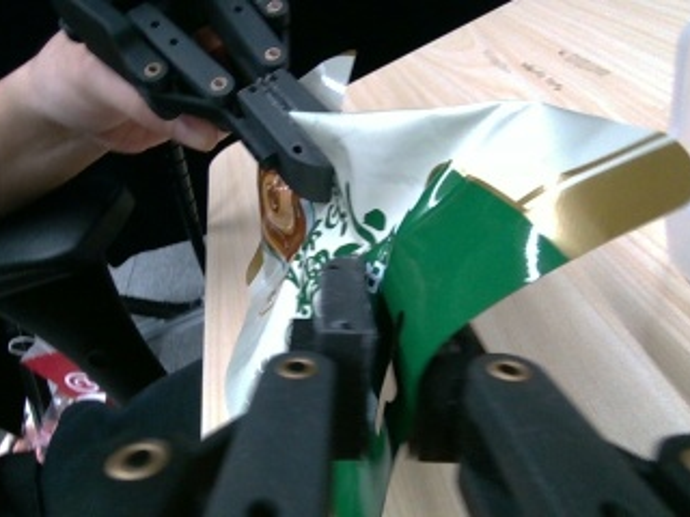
green panel in view - true
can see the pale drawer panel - false
